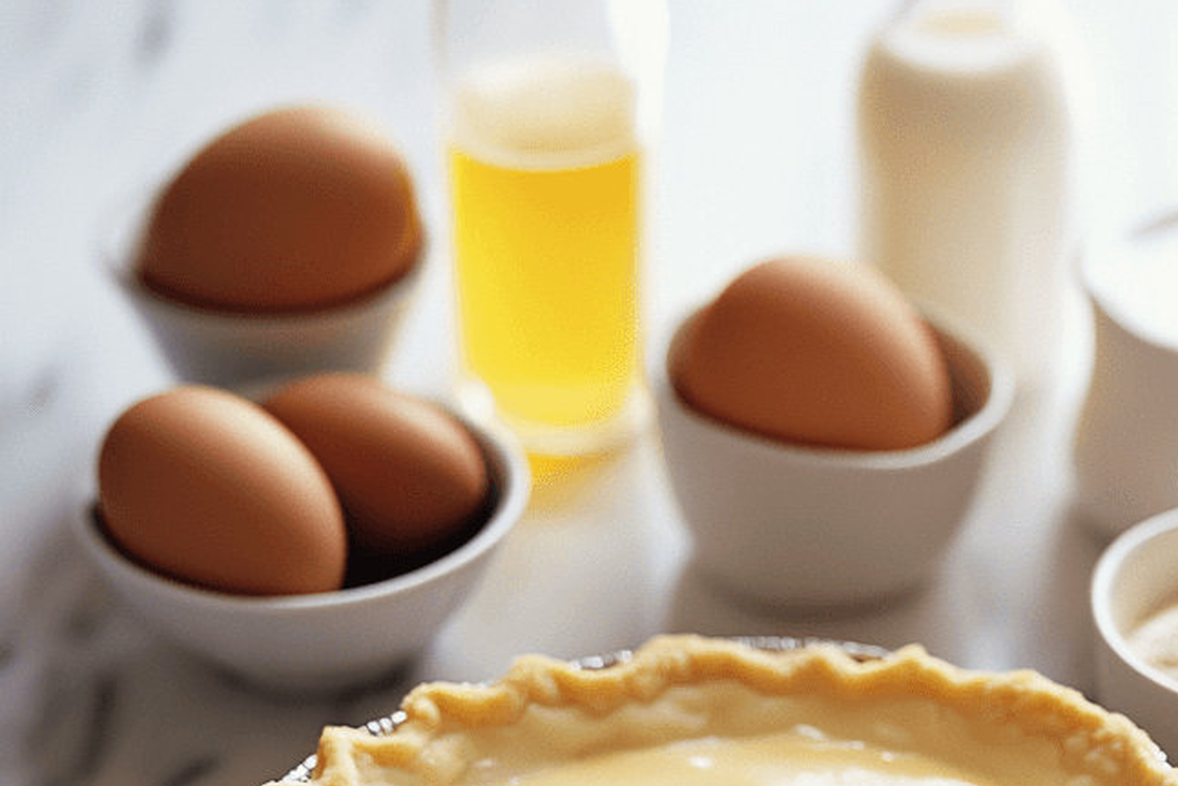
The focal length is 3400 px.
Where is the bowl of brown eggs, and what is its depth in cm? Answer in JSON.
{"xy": [298, 526], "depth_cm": 84.8}
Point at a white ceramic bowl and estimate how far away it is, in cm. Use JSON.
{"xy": [316, 619], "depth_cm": 85.1}
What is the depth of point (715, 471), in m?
0.90
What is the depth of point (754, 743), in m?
0.83
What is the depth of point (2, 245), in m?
1.08
